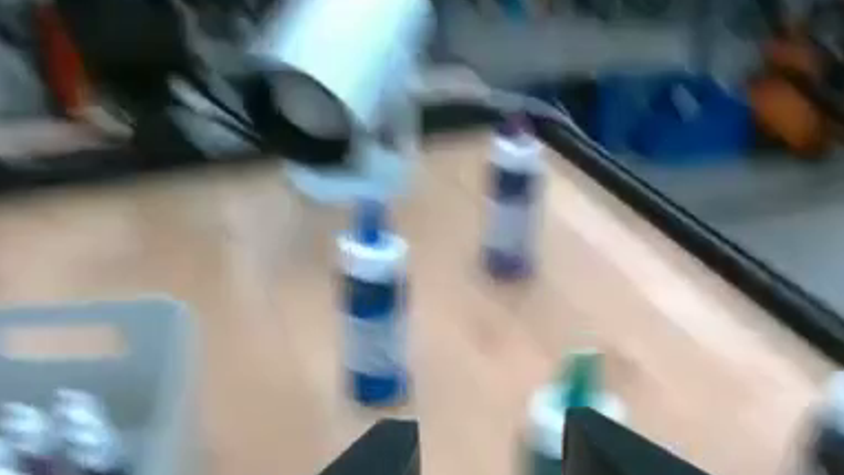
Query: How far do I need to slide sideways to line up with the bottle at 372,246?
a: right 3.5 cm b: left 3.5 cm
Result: b: left 3.5 cm
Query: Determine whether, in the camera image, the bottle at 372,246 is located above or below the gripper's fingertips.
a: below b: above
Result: b: above
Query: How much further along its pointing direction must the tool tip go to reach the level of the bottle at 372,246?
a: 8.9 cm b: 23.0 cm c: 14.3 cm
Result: b: 23.0 cm
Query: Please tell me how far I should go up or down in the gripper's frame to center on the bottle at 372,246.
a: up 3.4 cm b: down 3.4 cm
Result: b: down 3.4 cm
